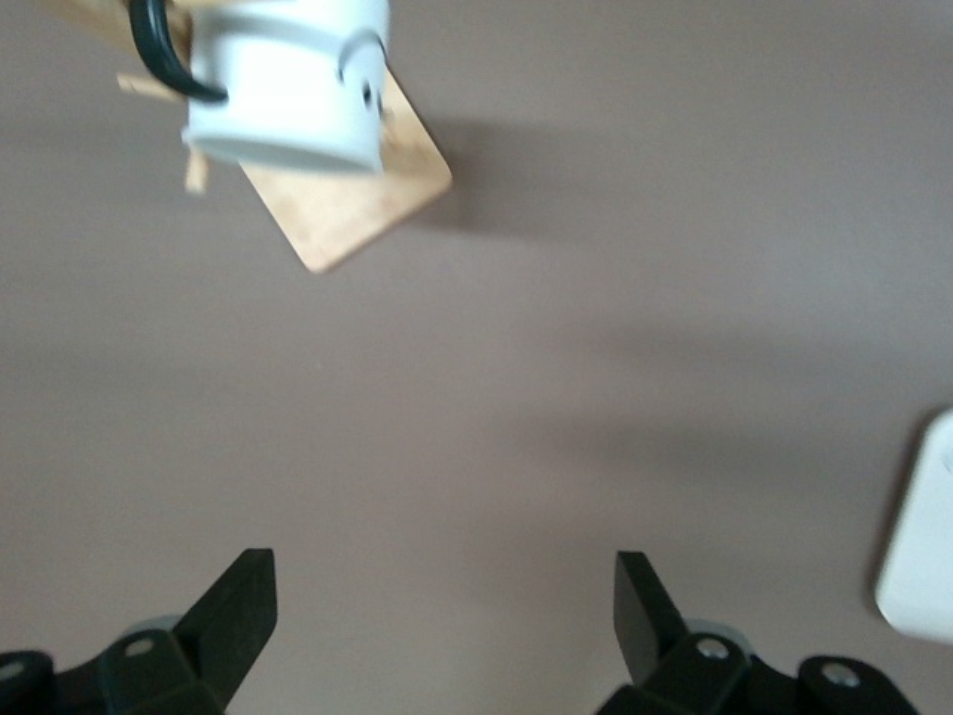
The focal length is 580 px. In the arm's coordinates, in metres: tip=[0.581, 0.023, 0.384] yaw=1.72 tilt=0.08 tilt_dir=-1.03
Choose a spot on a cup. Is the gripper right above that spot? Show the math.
Cup: at (283, 88)
Spot straight below the gripper: (500, 380)
Offset right in the image ≈ -0.079 m
Offset up in the image ≈ 0.171 m
Image right, in the arm's axes = (cos(yaw), sin(yaw)) = (cos(1.72), sin(1.72)) = (-0.149, 0.989)
Image up, in the arm's axes = (-sin(yaw), cos(yaw)) = (-0.989, -0.149)
Move = offset right × image right + offset up × image up = -0.079 × (-0.149, 0.989) + 0.171 × (-0.989, -0.149) = (-0.157, -0.104) m
Target = tip + move = (0.581, 0.023) + (-0.157, -0.104) = (0.424, -0.081) m
Length of the move = √((-0.157)² + (-0.104)²) = 0.188 m
Lined up (within 0.02 m)? 0.188 ≥ 0.02, so no
